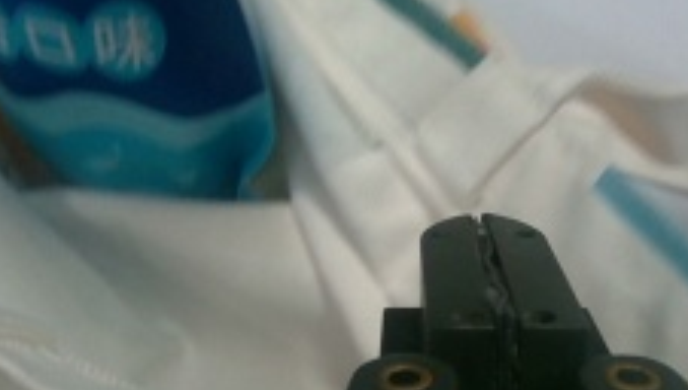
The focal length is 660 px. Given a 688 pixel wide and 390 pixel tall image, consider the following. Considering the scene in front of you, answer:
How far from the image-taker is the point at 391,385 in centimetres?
7.0

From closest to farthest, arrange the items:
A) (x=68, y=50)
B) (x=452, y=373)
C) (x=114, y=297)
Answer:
1. (x=452, y=373)
2. (x=68, y=50)
3. (x=114, y=297)

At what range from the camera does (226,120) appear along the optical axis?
163mm

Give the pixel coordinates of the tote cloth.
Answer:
(7, 373)

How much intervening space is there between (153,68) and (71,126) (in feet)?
0.10

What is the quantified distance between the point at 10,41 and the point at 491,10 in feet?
0.70

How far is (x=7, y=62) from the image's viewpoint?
0.15 m

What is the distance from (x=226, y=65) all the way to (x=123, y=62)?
0.069ft

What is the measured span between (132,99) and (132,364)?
0.242ft

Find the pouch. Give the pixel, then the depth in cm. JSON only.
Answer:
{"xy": [80, 38], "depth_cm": 14.2}

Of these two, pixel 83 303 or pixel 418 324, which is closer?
pixel 418 324

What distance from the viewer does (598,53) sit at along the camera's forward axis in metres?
0.28

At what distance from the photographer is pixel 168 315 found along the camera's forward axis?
0.19 m

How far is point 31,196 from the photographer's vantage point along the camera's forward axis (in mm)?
196

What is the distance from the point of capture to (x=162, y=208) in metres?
0.19

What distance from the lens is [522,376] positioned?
76mm

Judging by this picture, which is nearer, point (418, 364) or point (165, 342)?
point (418, 364)

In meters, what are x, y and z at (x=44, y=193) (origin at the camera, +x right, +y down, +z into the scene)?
(-0.083, 0.000, 0.195)

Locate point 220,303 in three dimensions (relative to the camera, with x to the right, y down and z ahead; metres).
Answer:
(-0.033, 0.030, 0.186)
